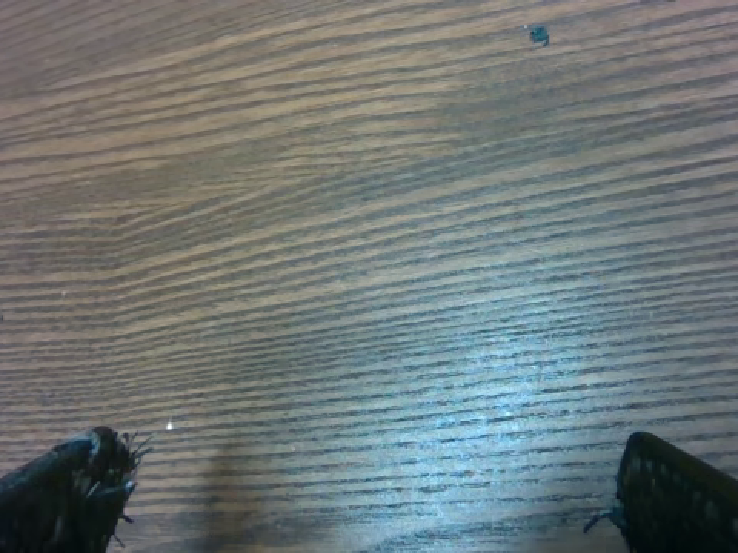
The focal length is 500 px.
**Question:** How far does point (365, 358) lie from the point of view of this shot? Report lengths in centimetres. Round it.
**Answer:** 12 cm

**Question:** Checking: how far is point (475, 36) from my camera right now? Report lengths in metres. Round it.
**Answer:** 0.15 m

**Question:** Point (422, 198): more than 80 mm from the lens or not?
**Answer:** yes

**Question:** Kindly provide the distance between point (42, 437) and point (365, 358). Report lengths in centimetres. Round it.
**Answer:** 10 cm

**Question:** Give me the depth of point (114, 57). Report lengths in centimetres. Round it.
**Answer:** 20 cm

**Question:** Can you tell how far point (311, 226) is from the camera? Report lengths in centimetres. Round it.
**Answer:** 14 cm

